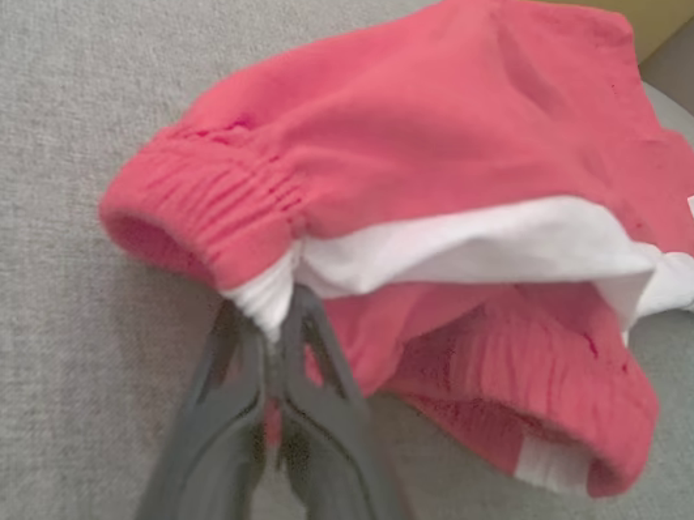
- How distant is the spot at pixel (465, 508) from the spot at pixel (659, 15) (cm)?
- ~76.0 cm.
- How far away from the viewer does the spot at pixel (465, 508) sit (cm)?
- ~16.9 cm.
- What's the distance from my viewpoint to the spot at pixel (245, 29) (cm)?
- ~23.1 cm.
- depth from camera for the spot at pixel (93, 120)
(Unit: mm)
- ~162 mm.
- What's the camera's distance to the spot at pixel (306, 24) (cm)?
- ~26.0 cm.
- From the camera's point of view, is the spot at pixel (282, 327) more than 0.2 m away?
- No.
